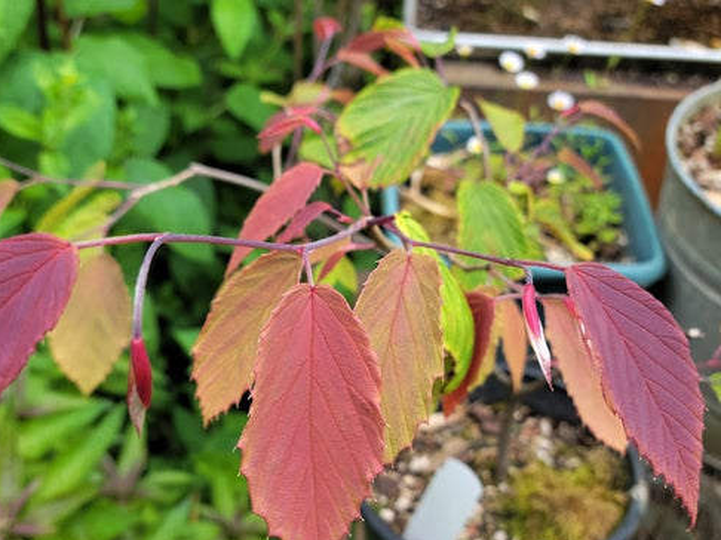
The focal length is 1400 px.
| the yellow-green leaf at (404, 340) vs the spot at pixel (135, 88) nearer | The yellow-green leaf at (404, 340). |
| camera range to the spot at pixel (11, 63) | 0.884 m. |
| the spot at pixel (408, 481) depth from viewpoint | 0.822 m. |
